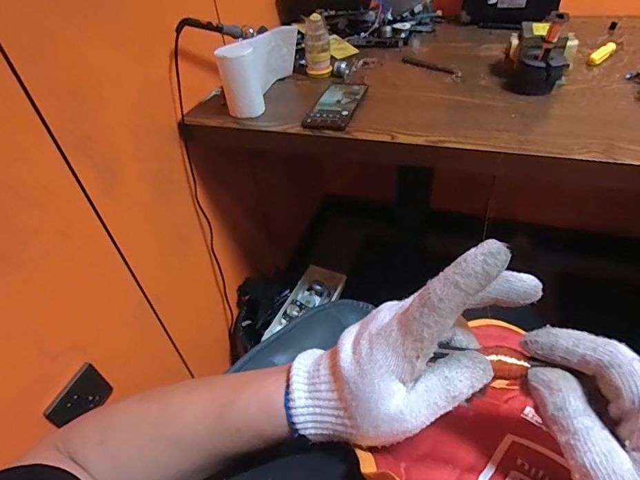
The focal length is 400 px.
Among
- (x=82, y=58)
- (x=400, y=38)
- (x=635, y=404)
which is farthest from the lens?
(x=400, y=38)

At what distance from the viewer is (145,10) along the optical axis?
1.910 ft

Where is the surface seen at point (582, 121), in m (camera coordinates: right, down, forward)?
(0.378, -0.170, 0.570)

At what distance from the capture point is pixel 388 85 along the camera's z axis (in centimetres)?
69.9

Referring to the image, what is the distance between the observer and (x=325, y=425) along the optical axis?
27.3 cm

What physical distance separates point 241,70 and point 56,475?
0.540 m

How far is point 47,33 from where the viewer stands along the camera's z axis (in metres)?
0.448

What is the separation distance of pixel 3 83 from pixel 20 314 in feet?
1.016

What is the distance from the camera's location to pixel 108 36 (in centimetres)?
54.3

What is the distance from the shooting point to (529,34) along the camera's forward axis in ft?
2.140

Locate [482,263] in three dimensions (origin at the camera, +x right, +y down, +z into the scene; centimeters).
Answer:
(9.0, 1.3, 22.0)

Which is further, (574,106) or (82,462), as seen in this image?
(574,106)

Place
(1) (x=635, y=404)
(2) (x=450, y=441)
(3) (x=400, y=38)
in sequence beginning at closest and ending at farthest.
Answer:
(1) (x=635, y=404), (2) (x=450, y=441), (3) (x=400, y=38)

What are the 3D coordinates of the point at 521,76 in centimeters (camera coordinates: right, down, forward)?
(33.2, -26.9, 65.3)

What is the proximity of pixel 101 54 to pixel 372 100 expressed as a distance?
1.329ft

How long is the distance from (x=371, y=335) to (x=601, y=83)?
0.656 metres

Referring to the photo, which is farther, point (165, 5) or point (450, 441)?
point (165, 5)

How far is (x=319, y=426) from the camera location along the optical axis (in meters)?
0.276

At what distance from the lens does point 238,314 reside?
1.008 metres

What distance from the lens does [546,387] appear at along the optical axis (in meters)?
0.238

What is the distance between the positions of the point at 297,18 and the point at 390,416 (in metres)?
0.892

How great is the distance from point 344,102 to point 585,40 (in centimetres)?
50.9

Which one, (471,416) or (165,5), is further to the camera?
(165,5)
